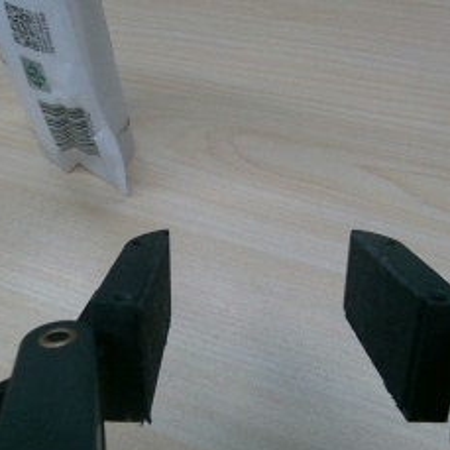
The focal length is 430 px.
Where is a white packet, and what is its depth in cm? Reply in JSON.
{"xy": [52, 40], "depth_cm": 15.0}
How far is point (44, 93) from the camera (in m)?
0.173
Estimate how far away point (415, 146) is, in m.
0.226
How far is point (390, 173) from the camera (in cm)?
21.3
